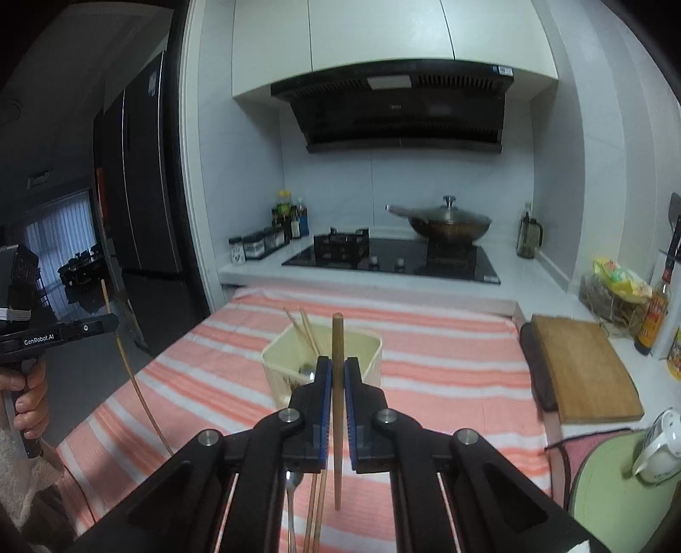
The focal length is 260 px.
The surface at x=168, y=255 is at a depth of 952mm.
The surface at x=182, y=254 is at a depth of 885mm.
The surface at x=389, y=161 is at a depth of 1081mm.
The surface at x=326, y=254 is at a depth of 999mm.
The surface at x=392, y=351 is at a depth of 540mm.
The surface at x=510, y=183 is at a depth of 906mm.
